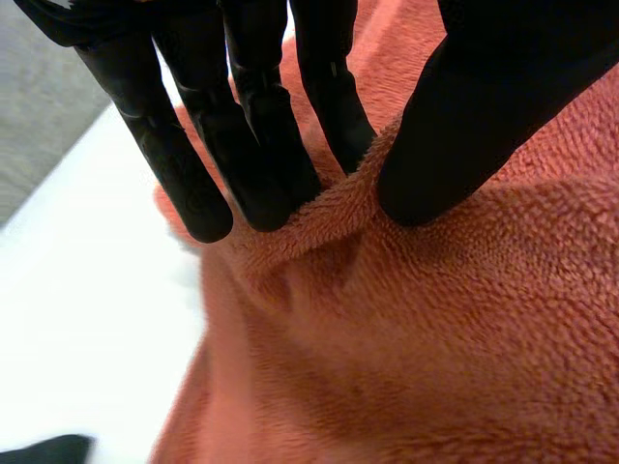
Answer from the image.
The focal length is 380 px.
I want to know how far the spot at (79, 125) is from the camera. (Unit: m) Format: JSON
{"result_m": 0.539}

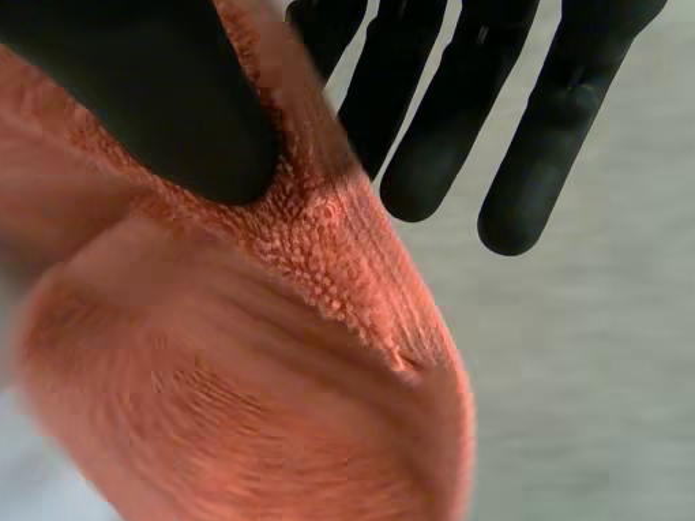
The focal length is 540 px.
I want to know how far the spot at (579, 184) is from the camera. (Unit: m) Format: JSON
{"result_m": 0.608}

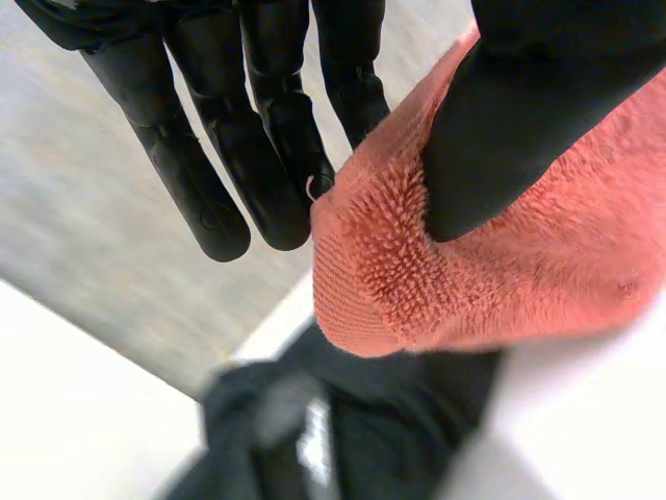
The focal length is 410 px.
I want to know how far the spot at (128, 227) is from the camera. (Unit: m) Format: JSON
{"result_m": 0.611}

